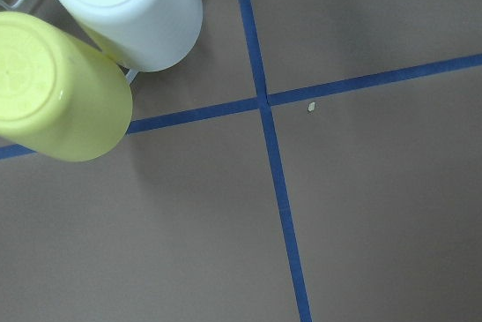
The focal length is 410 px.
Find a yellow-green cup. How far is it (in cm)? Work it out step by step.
Location: (50, 94)
Edge pixels: (22, 144), (68, 34)
Span in pixels = sqrt((68 - 22)^2 + (144 - 34)^2) = 119 px
True span ≈ 6.0 cm
Depth = focal length * true span / span in pixels = 410 * 6.0 / 119 = 20.7 cm
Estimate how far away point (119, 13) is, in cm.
19.3
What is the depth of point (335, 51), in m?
0.348
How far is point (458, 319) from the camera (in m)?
0.365
